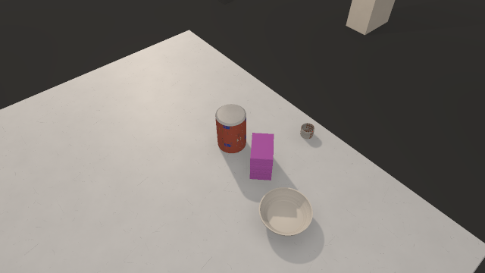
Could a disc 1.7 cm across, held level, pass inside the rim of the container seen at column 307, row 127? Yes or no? yes
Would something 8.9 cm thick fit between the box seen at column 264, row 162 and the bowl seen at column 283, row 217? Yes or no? no
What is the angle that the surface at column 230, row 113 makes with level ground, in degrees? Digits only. 0
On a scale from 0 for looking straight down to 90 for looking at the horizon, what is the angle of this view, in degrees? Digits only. 42
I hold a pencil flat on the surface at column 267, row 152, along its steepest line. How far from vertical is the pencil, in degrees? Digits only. 90
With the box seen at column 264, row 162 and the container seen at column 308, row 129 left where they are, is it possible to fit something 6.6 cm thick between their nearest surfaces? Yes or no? yes
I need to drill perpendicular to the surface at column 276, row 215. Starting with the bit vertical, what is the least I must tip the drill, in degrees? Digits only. 0
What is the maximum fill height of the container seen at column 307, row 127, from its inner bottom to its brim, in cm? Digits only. 1.9
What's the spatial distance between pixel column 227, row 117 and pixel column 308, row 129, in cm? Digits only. 24.2
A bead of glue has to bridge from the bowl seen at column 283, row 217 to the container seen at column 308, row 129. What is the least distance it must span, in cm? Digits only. 18.3
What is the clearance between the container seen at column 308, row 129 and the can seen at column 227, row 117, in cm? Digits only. 14.7
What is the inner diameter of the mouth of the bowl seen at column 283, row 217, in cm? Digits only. 10.9
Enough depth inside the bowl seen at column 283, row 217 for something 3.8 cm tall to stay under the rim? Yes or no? no
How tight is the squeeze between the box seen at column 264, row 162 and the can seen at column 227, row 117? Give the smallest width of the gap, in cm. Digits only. 2.5
